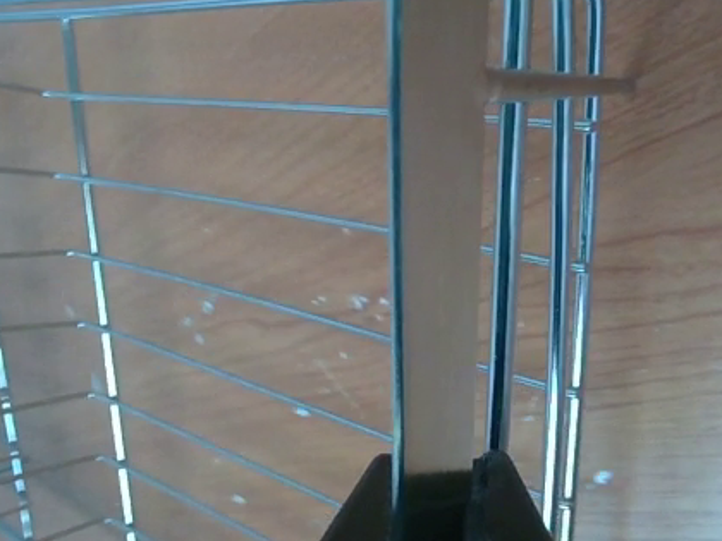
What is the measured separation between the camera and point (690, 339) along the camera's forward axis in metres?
0.152

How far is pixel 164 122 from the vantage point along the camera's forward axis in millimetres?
268

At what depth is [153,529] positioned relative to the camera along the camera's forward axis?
0.353m

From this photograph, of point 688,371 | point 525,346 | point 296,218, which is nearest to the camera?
point 688,371

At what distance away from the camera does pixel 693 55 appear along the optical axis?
137 mm

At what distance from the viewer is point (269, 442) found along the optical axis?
0.889ft

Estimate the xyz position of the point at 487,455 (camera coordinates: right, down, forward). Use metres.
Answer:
(0.017, 0.025, 0.092)

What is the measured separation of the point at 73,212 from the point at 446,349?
299 mm

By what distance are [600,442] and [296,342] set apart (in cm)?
11.4

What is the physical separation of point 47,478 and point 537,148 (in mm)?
381

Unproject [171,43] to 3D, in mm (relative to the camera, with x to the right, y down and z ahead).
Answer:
(-70, -84, 255)

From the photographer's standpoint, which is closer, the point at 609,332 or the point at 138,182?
the point at 609,332

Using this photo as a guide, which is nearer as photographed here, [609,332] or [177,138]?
[609,332]

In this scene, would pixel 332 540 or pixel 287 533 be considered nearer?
pixel 332 540

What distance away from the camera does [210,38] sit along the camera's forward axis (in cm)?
23.9

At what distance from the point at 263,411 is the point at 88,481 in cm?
17.7

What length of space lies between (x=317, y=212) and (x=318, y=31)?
0.186 ft

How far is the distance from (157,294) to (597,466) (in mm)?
199

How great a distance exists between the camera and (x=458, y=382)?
72 millimetres

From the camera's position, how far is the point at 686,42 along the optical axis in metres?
0.137

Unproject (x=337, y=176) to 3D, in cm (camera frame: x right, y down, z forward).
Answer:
(-0.7, -3.0, 21.4)

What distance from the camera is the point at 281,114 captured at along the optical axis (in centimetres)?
22.5

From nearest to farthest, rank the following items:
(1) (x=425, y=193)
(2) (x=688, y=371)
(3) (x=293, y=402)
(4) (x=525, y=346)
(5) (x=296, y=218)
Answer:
(1) (x=425, y=193) < (2) (x=688, y=371) < (4) (x=525, y=346) < (5) (x=296, y=218) < (3) (x=293, y=402)
